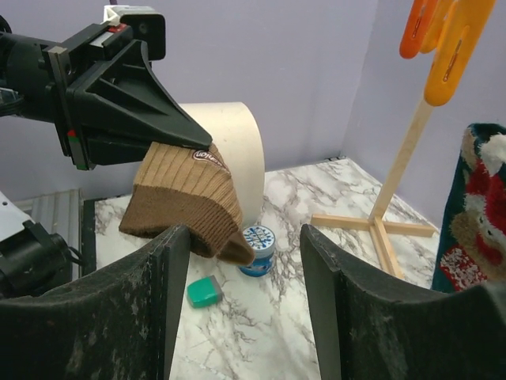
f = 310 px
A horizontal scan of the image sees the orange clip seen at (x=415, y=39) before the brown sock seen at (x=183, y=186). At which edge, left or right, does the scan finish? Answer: Left
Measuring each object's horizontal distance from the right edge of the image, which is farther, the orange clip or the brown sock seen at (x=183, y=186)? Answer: The brown sock
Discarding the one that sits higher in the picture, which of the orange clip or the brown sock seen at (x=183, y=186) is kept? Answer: The brown sock
